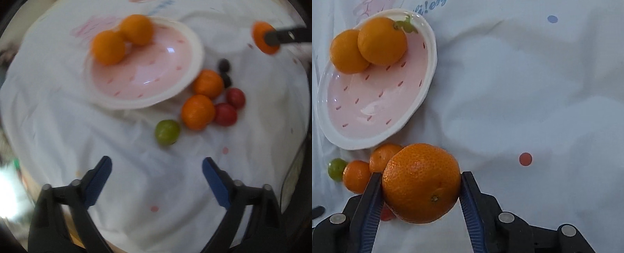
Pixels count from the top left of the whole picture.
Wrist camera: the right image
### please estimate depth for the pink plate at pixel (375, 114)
25.2 cm

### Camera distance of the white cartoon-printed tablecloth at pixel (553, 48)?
17.7 cm

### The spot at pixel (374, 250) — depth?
20.1 cm

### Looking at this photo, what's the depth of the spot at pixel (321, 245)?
5.1 cm

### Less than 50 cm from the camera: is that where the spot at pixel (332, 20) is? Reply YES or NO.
YES

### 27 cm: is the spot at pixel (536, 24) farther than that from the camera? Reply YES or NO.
NO

